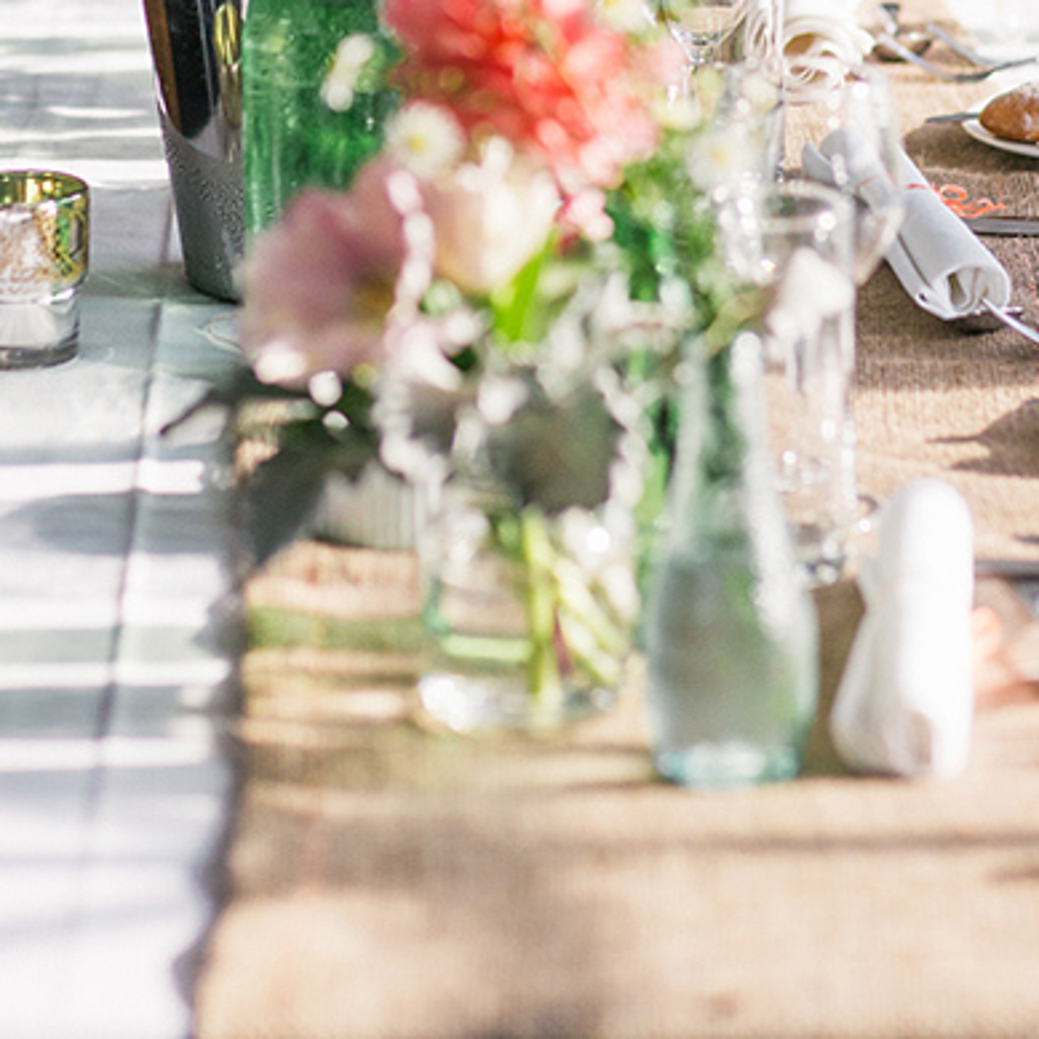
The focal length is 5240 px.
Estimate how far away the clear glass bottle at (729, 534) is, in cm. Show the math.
Endpoints: (738, 336), (735, 787)
Actual size ≈ 14.6 cm
Size in the image = √((738 - 735)² + (787 - 336)²) = 451 px
Depth = focal length × actual size / size in the image = 5240 × 14.6 / 451 = 169.6 cm
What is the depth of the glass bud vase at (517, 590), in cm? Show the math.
Endpoints: (486, 473), (486, 732)
Actual size ≈ 8.6 cm
Size in the image = 732 - 473 = 259 px
Depth = focal length × actual size / size in the image = 5240 × 8.6 / 259 = 174.0 cm
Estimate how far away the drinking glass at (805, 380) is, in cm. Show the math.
Endpoints: (807, 181), (812, 576)
Actual size ≈ 13.9 cm
Size in the image = √((812 - 807)² + (576 - 181)²) = 395 px
Depth = focal length × actual size / size in the image = 5240 × 13.9 / 395 = 184.4 cm
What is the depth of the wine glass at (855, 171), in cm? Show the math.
Endpoints: (872, 67), (858, 283)
Actual size ≈ 7.9 cm
Size in the image = √((872 - 858)² + (283 - 67)²) = 216 px
Depth = focal length × actual size / size in the image = 5240 × 7.9 / 216 = 191.6 cm
